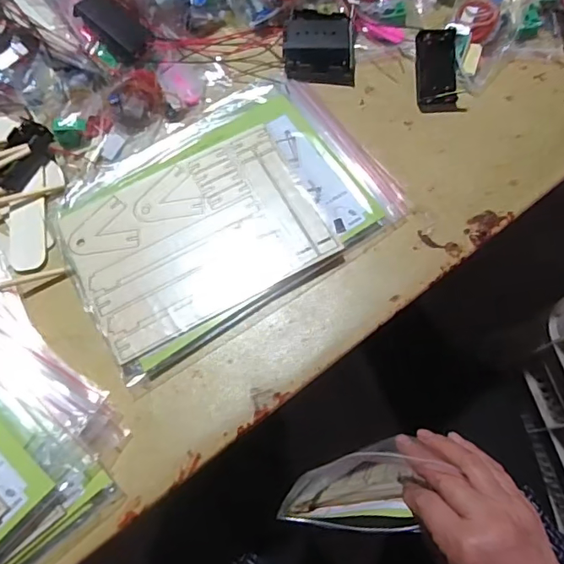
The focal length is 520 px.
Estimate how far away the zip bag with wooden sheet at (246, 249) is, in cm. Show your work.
Endpoints: (82, 300), (346, 134)
True size ~ 24.0 cm
Size in the image = sqrt((346 - 82)**2 + (300 - 134)**2) = 312 px
Distance = focal length * true size / size in the image = 520 * 24.0 / 312 = 40.0 cm
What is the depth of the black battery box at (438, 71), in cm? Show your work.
Endpoints: (434, 29), (437, 112)
True size ~ 7.0 cm
Size in the image = sqrt((437 - 434)**2 + (112 - 29)**2) = 83 px
Distance = focal length * true size / size in the image = 520 * 7.0 / 83 = 43.9 cm
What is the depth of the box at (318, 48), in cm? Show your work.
Endpoints: (316, 10), (316, 84)
True size ~ 6.4 cm
Size in the image = 84 - 10 = 74 px
Distance = focal length * true size / size in the image = 520 * 6.4 / 74 = 45.0 cm
